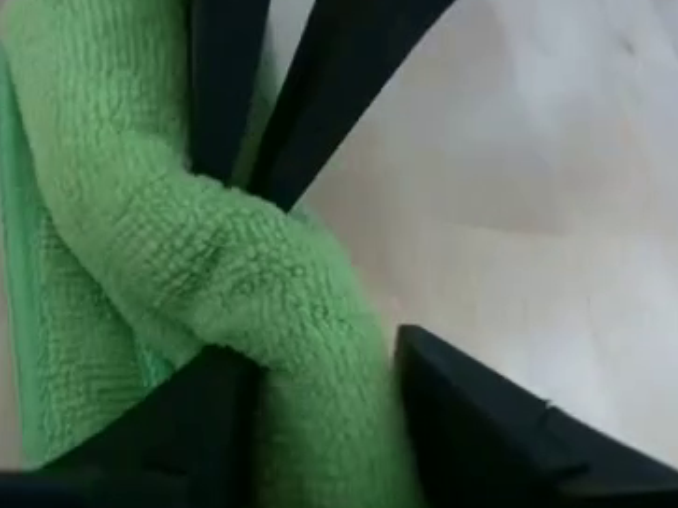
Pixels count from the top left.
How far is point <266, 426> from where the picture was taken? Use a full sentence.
In camera coordinates, point <266, 426> has a depth of 9.1 cm.
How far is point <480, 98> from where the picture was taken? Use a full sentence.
In camera coordinates, point <480, 98> has a depth of 20.0 cm.
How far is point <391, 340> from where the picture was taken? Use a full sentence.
In camera coordinates, point <391, 340> has a depth of 14.3 cm.
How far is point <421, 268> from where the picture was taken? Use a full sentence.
In camera coordinates, point <421, 268> has a depth of 15.7 cm.
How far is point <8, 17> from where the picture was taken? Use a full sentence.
In camera coordinates, point <8, 17> has a depth of 11.1 cm.
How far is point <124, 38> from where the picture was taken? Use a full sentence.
In camera coordinates, point <124, 38> has a depth of 10.7 cm.
